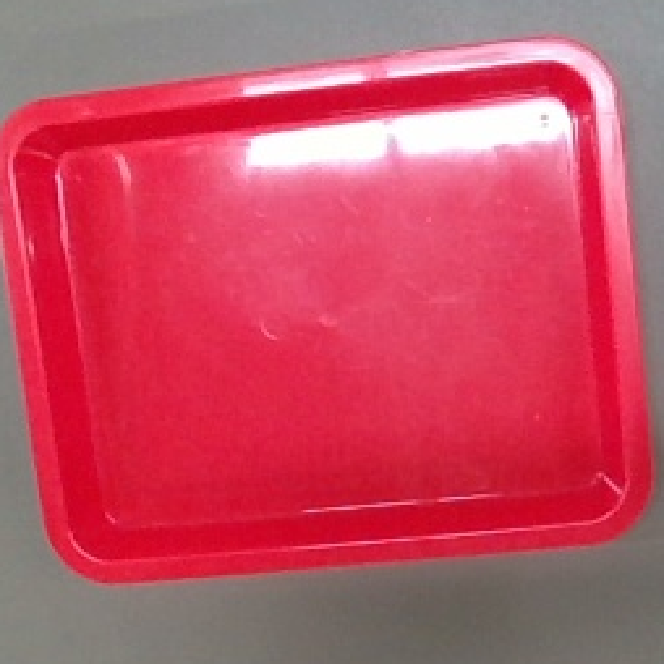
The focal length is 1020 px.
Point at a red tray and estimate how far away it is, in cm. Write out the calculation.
Position in the image: (325, 299)
Opposite edges: (19, 351), (632, 283)
Size in the image = √((632 − 19)² + (351 − 283)²) = 617 px
True size ≈ 32.9 cm
Depth = focal length × true size / size in the image = 1020 × 32.9 / 617 = 54.4 cm
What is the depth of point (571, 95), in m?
0.525
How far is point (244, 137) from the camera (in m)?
0.549
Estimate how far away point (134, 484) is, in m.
0.577
